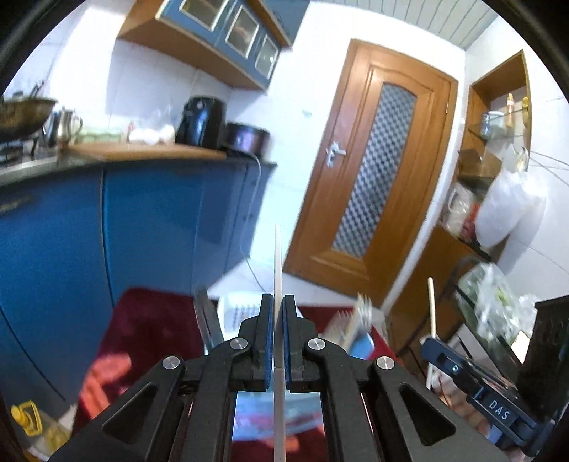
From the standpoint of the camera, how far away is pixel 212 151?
0.834 metres

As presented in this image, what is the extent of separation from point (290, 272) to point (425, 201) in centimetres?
115.8

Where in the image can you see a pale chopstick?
(277, 256)

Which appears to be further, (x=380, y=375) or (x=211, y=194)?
(x=211, y=194)

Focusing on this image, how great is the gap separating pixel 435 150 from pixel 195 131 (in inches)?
59.23

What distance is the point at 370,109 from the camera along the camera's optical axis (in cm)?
118.2

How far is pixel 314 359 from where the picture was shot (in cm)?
7.2

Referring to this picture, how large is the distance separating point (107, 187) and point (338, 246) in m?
1.434

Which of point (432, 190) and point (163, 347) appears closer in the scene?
point (163, 347)

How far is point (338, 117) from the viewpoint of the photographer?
1261mm

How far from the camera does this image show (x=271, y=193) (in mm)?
1595

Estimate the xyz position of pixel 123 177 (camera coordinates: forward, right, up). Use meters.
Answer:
(0.459, -0.419, 0.175)

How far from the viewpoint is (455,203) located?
3.246 ft

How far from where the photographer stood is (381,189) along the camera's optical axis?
1.349 metres

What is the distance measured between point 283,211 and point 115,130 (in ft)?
4.035

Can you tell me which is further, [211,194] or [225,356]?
[211,194]

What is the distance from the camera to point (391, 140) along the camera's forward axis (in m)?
1.222

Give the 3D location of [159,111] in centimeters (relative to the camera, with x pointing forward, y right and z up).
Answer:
(75.0, -54.6, 59.7)
